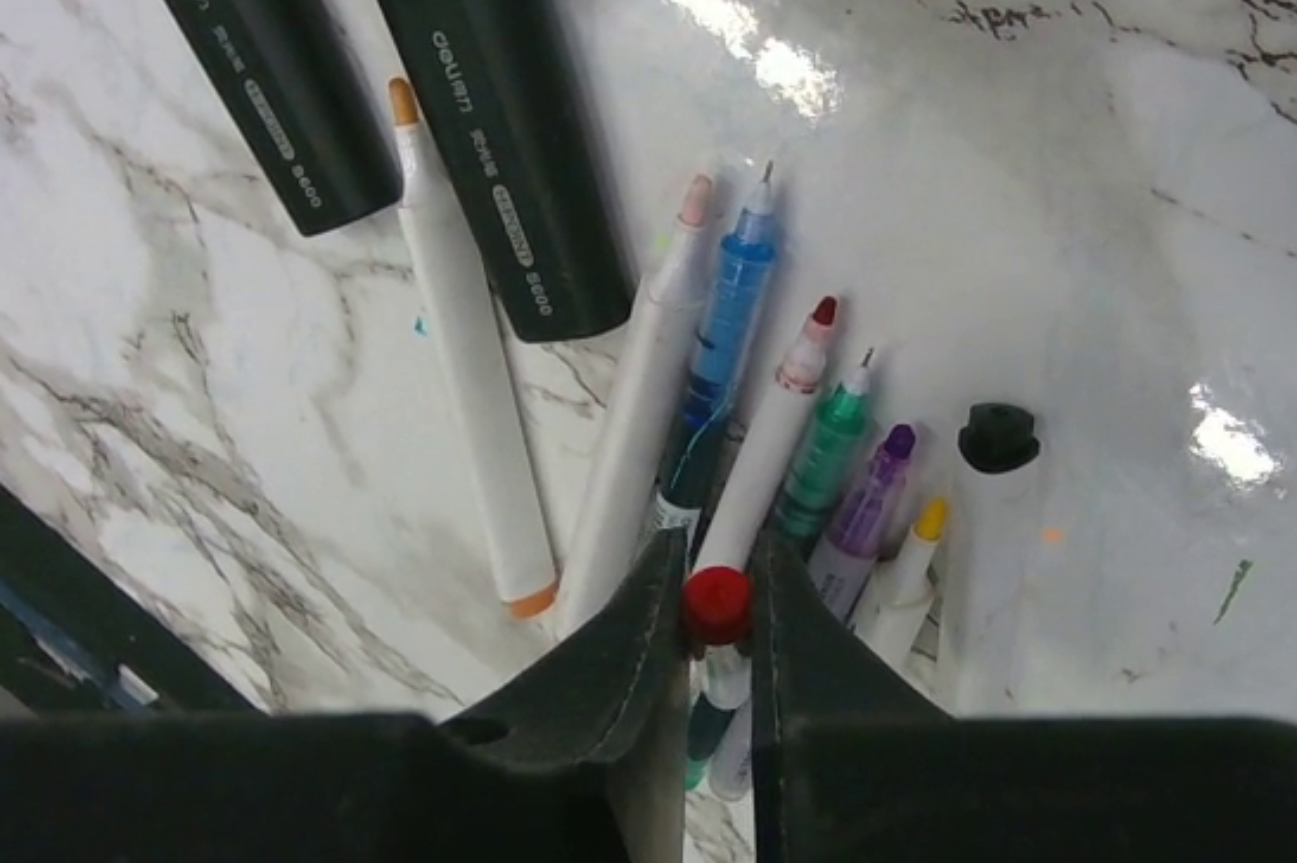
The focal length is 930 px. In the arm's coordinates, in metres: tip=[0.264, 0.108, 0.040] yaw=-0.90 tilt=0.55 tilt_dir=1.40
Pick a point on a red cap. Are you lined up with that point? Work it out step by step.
Red cap: pixel (719, 619)
Where the gripper would land: (776, 487)
Offset right in the picture ≈ 0.009 m, ignoring height (the point only appears left of the landing spot because of the viewpoint)
Offset up in the picture ≈ 0.005 m, ignoring height (the point only appears below the landing spot because of the viewpoint)
Picture right, in the arm's axes = (cos(yaw), sin(yaw)) = (cos(-0.90), sin(-0.90)) = (0.622, -0.783)
Picture up, in the arm's axes = (-sin(yaw), cos(yaw)) = (0.783, 0.622)
Move = offset right * picture right + offset up * picture up = 0.009 * (0.622, -0.783) + 0.005 * (0.783, 0.622) = (0.010, -0.004) m
Target = tip + move = (0.264, 0.108) + (0.010, -0.004) = (0.274, 0.104) m
Length of the move = sqrt(0.010^2 + (-0.004)^2) = 0.011 m
Lined up (within 0.02 m)? 0.011 < 0.02, so yes
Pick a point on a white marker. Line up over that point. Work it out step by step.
White marker: pixel (788, 401)
Where the gripper would land: (776, 487)
Offset right in the picture ≈ 0.002 m
Offset up in the picture ≈ 0.017 m
Picture right, in the arm's axes = (cos(yaw), sin(yaw)) = (cos(-0.90), sin(-0.90)) = (0.622, -0.783)
Picture up, in the arm's axes = (-sin(yaw), cos(yaw)) = (0.783, 0.622)
Move = offset right * picture right + offset up * picture up = 0.002 * (0.622, -0.783) + 0.017 * (0.783, 0.622) = (0.015, 0.009) m
Target = tip + move = (0.264, 0.108) + (0.015, 0.009) = (0.279, 0.117) m
Length of the move = sqrt(0.015^2 + 0.009^2) = 0.017 m
Lined up to begin with (within 0.02 m)? 0.017 < 0.02, so yes
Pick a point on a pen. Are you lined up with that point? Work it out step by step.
Pen: pixel (444, 257)
Where the gripper would land: (776, 487)
Offset right in the picture ≈ -0.063 m
Offset up in the picture ≈ 0.037 m
Picture right, in the arm's axes = (cos(yaw), sin(yaw)) = (cos(-0.90), sin(-0.90)) = (0.622, -0.783)
Picture up, in the arm's axes = (-sin(yaw), cos(yaw)) = (0.783, 0.622)
Move = offset right * picture right + offset up * picture up = -0.063 * (0.622, -0.783) + 0.037 * (0.783, 0.622) = (-0.010, 0.072) m
Target = tip + move = (0.264, 0.108) + (-0.010, 0.072) = (0.254, 0.180) m
Length of the move = sqrt((-0.010)^2 + 0.072^2) = 0.073 m
Lined up (within 0.02 m)? 0.073 >= 0.02, so no
